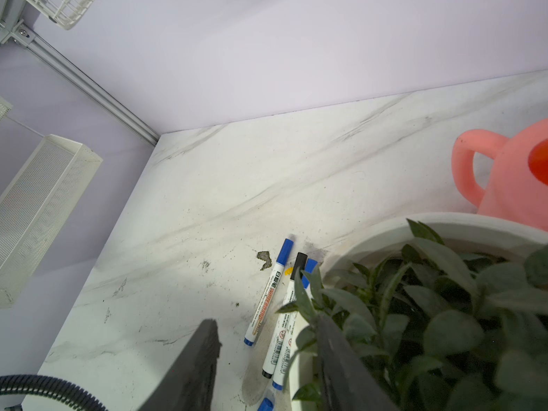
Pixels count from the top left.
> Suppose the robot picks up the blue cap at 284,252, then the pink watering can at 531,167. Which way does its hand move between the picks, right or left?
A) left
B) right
B) right
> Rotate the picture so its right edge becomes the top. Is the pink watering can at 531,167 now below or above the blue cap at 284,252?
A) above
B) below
A) above
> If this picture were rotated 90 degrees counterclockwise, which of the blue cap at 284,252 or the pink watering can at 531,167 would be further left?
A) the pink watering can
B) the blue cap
A) the pink watering can
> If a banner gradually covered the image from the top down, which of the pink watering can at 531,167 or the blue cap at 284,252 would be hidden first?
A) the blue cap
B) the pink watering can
B) the pink watering can
